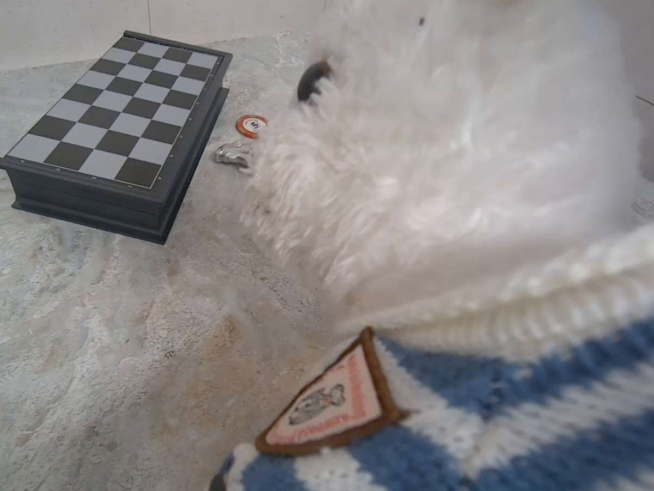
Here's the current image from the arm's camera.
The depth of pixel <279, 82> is 49 cm.
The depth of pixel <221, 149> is 35 cm.
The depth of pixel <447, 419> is 7 cm.
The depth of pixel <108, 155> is 26 cm.
